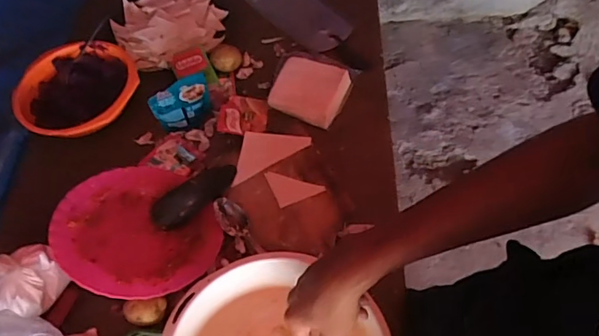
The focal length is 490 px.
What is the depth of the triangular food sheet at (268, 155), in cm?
76.8
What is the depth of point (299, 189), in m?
0.734
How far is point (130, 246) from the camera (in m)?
0.660
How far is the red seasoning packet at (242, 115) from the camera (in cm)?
80.9
